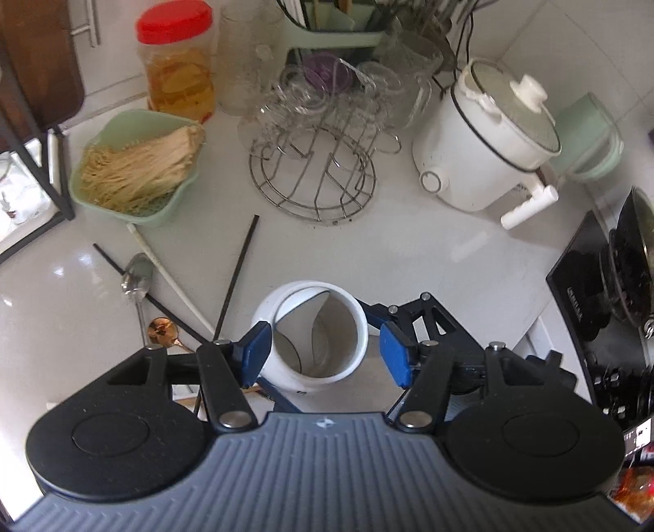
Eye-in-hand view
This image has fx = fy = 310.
depth of the small copper spoon seen at (162, 330)	10.5 inches.
straight-line distance the small copper spoon seen at (162, 330) to the white chopstick seen at (163, 271)	2.4 inches.
nearest to cam (the white electric pot seen at (478, 139)|the point at (588, 250))	The white electric pot seen at (478, 139).
the white table seen at (409, 262) depth from viewpoint	15.1 inches.
camera range to the white chopstick seen at (163, 271)	11.5 inches.
the point at (132, 206) observed depth	10.7 inches.
more distant of the silver spoon seen at (137, 276) / the point at (463, 286)	The point at (463, 286).
depth reading for the point at (304, 25)	11.6 inches.
